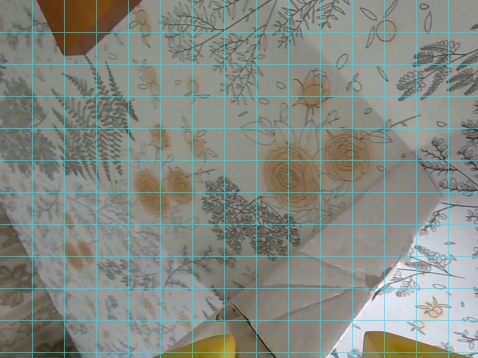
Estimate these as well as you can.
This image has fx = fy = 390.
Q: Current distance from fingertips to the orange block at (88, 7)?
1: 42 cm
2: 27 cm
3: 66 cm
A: 2
